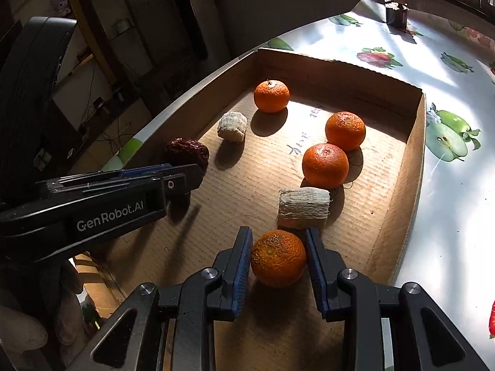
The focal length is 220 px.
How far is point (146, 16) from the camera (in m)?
1.081
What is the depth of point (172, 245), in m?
0.146
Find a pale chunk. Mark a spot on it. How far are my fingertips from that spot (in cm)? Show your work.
Where the fingertips would meet: at (278, 235), depth ≈ 12.9 cm
Pale chunk: at (303, 208), depth ≈ 12.3 cm
Forward = object depth − fingertip depth = 12.3 − 12.9 = -0.6 cm
Right of the fingertips ≈ 1.4 cm
Down from the fingertips ≈ -1.8 cm
Distance = √(forward² + right² + down²) = √((-0.6)² + 1.4² + (-1.8)²) = 2.4 cm
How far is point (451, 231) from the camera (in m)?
0.121
